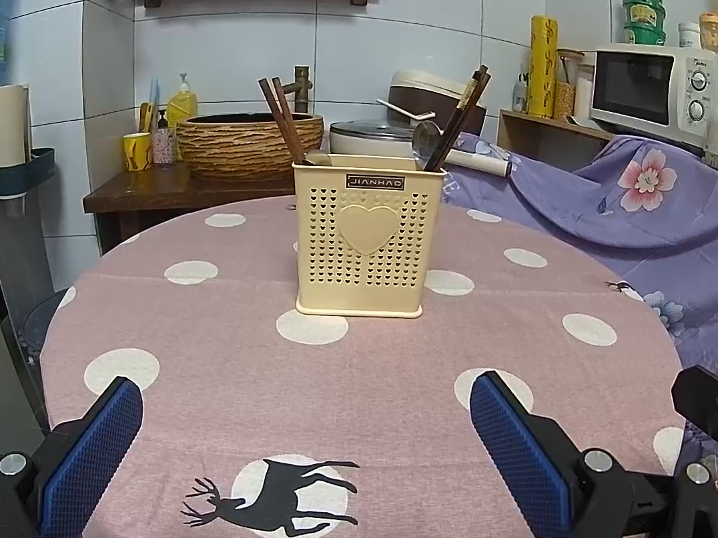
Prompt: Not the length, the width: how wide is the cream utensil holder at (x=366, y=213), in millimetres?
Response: 130 millimetres

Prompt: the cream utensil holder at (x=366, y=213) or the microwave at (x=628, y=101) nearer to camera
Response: the cream utensil holder

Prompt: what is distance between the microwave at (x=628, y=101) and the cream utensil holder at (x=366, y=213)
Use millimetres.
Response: 1025 millimetres

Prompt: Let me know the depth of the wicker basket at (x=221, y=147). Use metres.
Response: 0.897 metres

